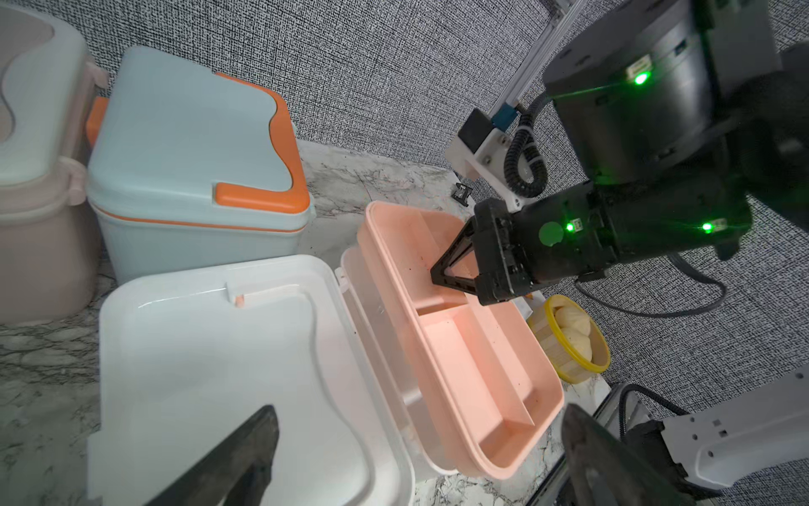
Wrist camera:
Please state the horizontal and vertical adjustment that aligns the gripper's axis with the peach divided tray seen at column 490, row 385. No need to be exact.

77 millimetres to the right, 147 millimetres down

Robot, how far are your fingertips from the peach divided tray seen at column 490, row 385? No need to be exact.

approx. 215 millimetres

